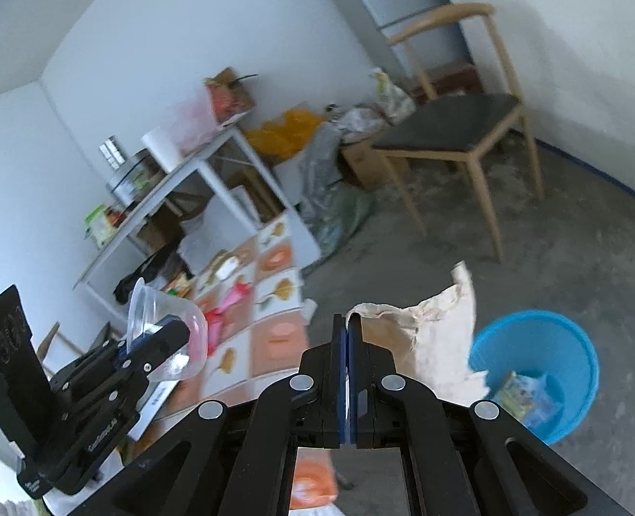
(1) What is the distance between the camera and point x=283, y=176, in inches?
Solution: 69.7 in.
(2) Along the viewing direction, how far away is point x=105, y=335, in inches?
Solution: 53.1 in.
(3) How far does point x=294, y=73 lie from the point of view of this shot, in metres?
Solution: 1.829 m.
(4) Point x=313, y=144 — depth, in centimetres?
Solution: 140.3 cm.
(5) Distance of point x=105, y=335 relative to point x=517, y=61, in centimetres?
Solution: 245.5 cm.
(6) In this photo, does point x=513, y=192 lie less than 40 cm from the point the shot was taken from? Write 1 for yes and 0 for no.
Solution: 0
